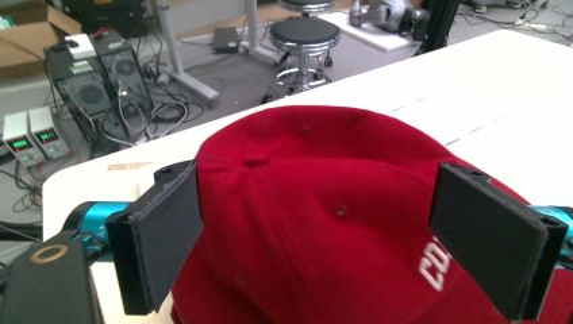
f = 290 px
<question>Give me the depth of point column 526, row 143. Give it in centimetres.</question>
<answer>about 36.9 centimetres</answer>
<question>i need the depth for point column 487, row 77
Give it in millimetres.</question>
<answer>about 501 millimetres</answer>
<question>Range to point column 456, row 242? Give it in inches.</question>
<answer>about 3.5 inches</answer>
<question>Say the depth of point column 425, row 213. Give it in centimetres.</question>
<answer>about 15.9 centimetres</answer>
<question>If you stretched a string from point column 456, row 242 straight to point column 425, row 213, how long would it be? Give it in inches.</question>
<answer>about 2.9 inches</answer>
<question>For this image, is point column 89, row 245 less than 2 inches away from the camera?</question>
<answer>no</answer>
